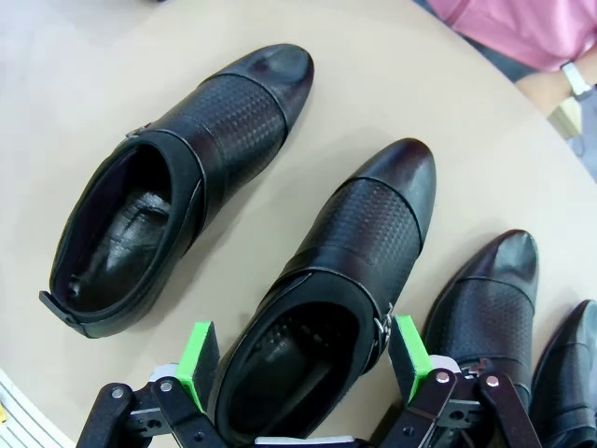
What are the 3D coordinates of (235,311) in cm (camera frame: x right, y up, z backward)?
(-4.8, -6.3, -25.1)

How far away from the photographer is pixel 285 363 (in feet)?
0.583

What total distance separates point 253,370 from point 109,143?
221 mm

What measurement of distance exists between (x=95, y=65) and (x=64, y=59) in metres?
0.046

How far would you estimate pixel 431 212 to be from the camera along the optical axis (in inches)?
10.43

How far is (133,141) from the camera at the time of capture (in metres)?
0.163

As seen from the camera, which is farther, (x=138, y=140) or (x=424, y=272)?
(x=424, y=272)

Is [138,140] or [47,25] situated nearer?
[138,140]

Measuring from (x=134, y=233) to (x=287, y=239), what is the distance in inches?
4.66

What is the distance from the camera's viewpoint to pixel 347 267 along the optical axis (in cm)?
18.1

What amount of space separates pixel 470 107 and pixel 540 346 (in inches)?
10.65

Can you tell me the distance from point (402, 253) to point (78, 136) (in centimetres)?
28.7

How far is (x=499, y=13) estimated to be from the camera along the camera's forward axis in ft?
0.952

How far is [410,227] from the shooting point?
0.785ft

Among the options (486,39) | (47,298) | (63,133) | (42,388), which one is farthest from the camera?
(486,39)

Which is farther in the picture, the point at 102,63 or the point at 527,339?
the point at 102,63

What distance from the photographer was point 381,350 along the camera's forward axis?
0.193 meters

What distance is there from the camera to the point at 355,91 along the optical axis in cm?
29.5

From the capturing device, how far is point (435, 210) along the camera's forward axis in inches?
11.32

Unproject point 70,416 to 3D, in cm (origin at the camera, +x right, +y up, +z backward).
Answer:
(-19.7, -16.2, -21.3)

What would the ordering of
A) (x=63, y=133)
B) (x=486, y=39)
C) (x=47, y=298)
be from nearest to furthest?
(x=47, y=298) < (x=63, y=133) < (x=486, y=39)

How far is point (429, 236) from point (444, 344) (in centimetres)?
9.6

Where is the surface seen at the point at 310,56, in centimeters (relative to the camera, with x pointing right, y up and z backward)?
(1.0, 15.0, -26.9)
